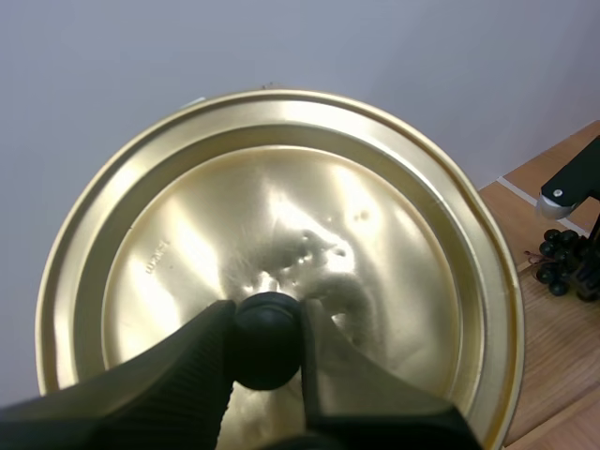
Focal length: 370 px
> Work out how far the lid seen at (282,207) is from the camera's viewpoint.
Roughly 146 mm from the viewpoint.
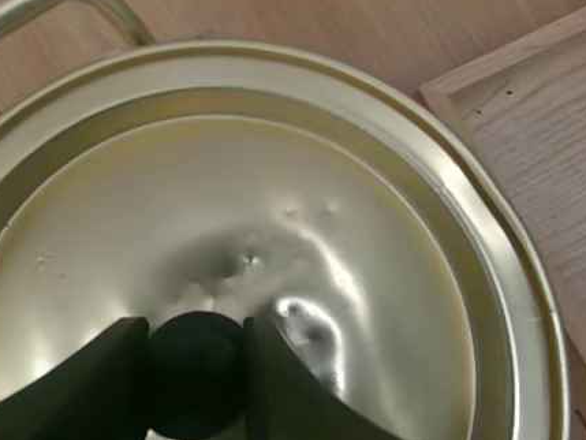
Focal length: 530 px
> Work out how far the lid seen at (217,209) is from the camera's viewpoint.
Roughly 139 mm from the viewpoint.
